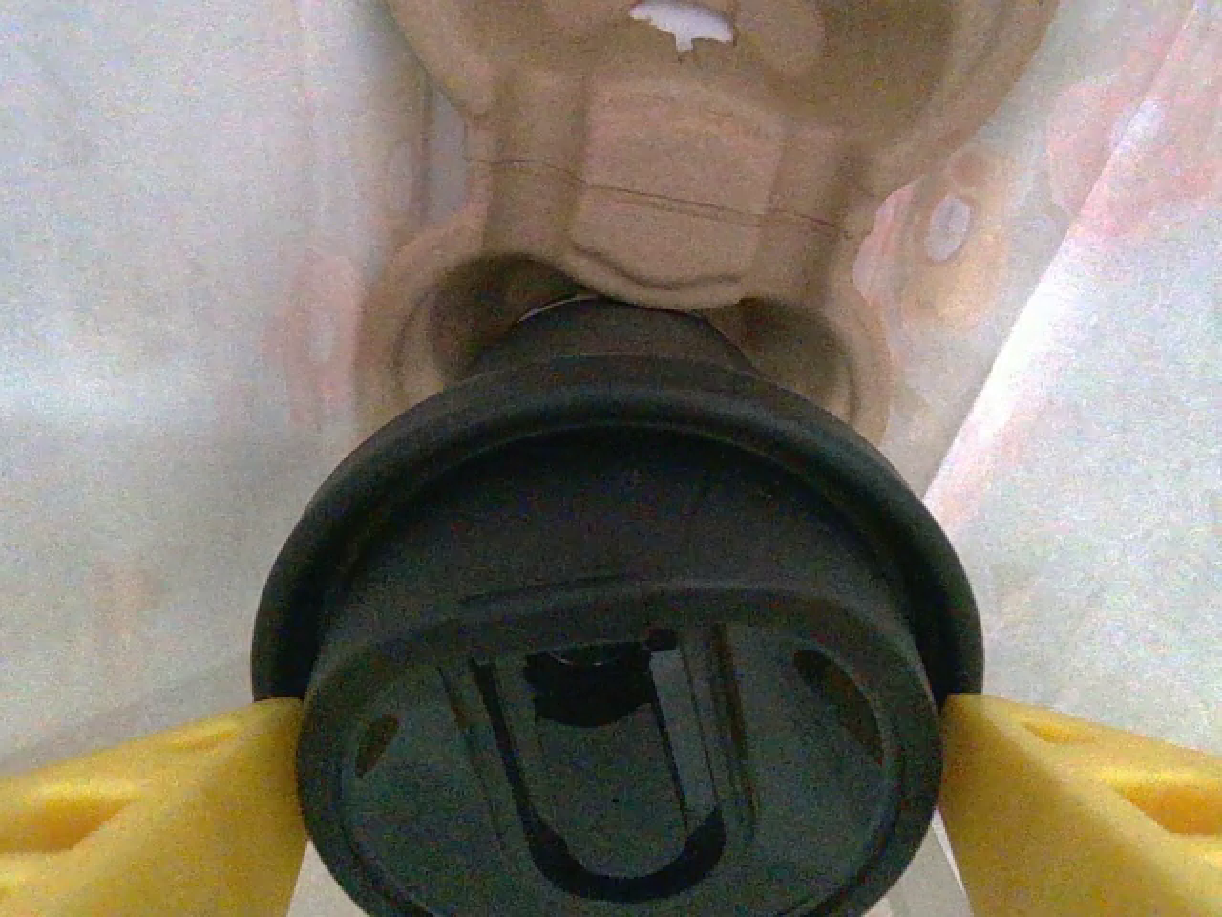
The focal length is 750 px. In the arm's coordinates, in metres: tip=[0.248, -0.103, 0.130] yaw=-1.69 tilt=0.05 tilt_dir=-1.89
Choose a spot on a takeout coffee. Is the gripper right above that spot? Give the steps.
Takeout coffee: at (611, 631)
Going straight down, the gripper lands at: (624, 737)
Error right in the picture ≈ -0.001 m
Error up in the picture ≈ 0.025 m
Picture right, in the arm's axes = (cos(yaw), sin(yaw)) = (cos(-1.69), sin(-1.69)) = (-0.119, -0.993)
Picture up, in the arm's axes = (-sin(yaw), cos(yaw)) = (0.993, -0.119)
Move = error right * picture right + error up * picture up = -0.001 * (-0.119, -0.993) + 0.025 * (0.993, -0.119) = (0.025, -0.002) m
Goal = tip + move = (0.248, -0.103) + (0.025, -0.002) = (0.273, -0.105) m
Length of the move = sqrt(0.025^2 + (-0.002)^2) = 0.025 m
Lined up (within 0.02 m)? 0.025 >= 0.02, so no
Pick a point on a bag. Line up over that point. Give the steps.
Bag: at (172, 287)
Going straight down, the gripper lands at: (624, 737)
Error right in the picture ≈ -0.103 m
Error up in the picture ≈ 0.033 m
Picture right, in the arm's axes = (cos(yaw), sin(yaw)) = (cos(-1.69), sin(-1.69)) = (-0.119, -0.993)
Picture up, in the arm's axes = (-sin(yaw), cos(yaw)) = (0.993, -0.119)
Move = error right * picture right + error up * picture up = -0.103 * (-0.119, -0.993) + 0.033 * (0.993, -0.119) = (0.045, 0.098) m
Goal = tip + move = (0.248, -0.103) + (0.045, 0.098) = (0.293, -0.005) m
Length of the move = sqrt(0.045^2 + 0.098^2) = 0.108 m
Lined up before moving (within 0.02 m)? 0.108 >= 0.02, so no
